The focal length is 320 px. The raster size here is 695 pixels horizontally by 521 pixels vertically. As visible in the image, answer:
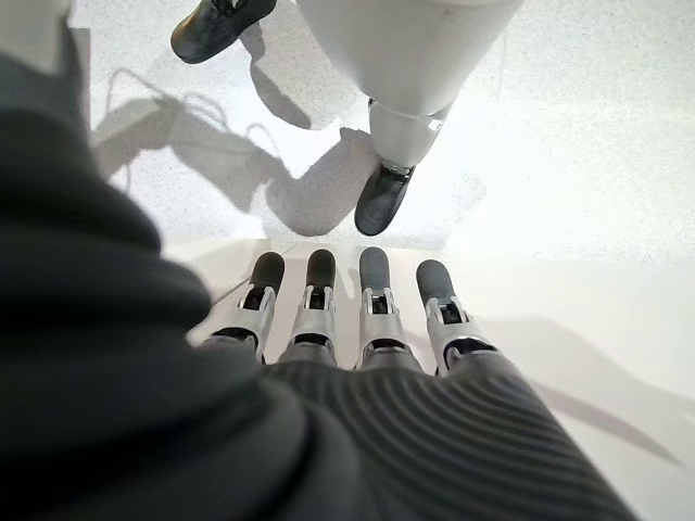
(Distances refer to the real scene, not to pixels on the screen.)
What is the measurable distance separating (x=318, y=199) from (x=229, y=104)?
0.197 m

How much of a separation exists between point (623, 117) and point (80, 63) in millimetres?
819

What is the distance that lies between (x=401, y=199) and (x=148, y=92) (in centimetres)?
42.3

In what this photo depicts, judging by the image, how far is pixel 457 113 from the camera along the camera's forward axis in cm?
46.9

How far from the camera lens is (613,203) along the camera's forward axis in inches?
18.24

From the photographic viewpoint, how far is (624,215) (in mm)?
464

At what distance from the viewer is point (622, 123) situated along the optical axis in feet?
1.467

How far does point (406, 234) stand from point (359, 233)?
0.073m

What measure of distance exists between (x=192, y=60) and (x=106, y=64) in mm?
146

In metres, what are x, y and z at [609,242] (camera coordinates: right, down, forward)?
(0.430, -0.032, 0.473)

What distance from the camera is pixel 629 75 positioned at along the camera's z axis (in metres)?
0.437

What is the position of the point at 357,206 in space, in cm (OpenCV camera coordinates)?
(5.9, -8.7, 49.1)

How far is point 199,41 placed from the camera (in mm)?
458

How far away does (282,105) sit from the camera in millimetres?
487

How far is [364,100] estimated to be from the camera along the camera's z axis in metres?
0.475

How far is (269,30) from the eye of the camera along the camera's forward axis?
1.559 ft

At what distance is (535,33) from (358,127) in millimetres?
275

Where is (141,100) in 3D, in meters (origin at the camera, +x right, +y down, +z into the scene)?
(-0.275, -0.255, 0.502)
